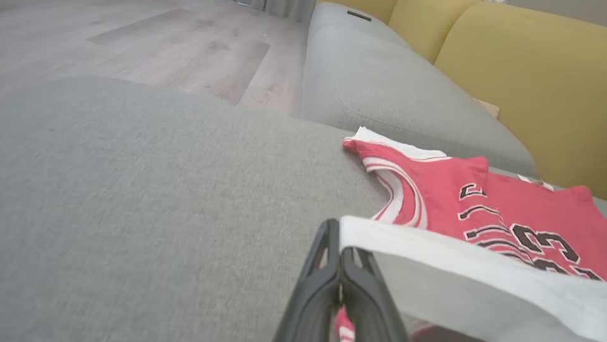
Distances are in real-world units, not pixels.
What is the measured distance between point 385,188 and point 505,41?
1.081m

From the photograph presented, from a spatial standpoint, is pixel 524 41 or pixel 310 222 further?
pixel 524 41

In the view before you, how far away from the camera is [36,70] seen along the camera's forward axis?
115.4cm

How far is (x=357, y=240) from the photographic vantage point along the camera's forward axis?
92mm

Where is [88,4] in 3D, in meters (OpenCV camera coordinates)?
(-1.243, -0.963, 1.960)

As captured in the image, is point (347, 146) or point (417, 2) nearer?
point (347, 146)

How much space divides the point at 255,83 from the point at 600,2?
57.04 inches

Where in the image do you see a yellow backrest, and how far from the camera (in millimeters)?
(565,87), 740 millimeters

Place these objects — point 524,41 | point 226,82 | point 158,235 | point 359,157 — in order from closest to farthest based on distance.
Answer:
point 158,235 < point 359,157 < point 524,41 < point 226,82

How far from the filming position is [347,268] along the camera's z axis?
0.257 ft

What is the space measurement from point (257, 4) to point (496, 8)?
2.820m

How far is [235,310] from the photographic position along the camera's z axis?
173 millimetres

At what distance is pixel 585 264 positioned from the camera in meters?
0.272

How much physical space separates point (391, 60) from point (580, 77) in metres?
0.522

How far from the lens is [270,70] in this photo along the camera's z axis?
183.6cm

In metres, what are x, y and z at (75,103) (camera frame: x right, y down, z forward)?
(-0.228, -0.067, 0.334)

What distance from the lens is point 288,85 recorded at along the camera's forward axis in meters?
1.696

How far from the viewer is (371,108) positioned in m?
0.655
